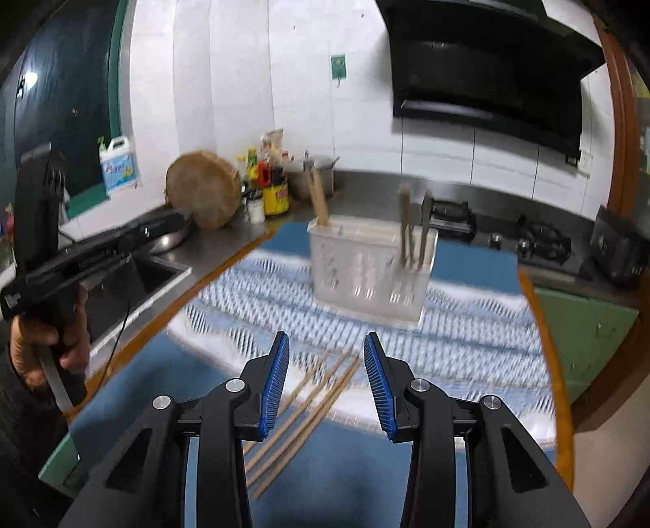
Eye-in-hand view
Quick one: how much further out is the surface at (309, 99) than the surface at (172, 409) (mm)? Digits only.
930

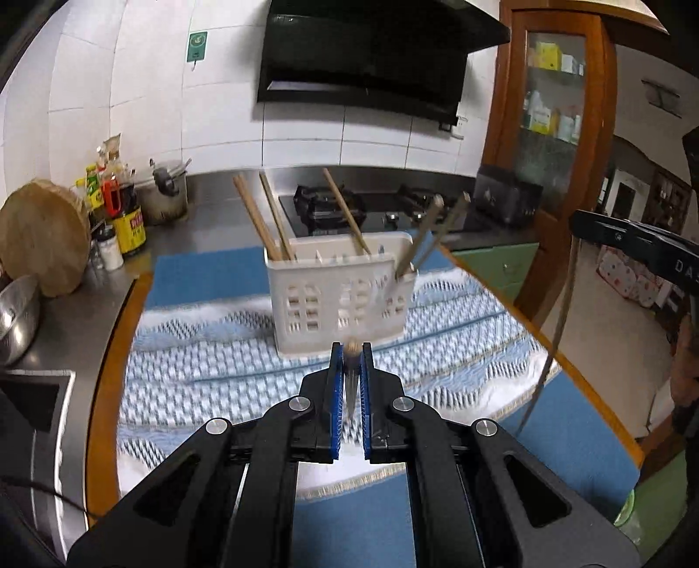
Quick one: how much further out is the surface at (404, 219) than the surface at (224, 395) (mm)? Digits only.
621

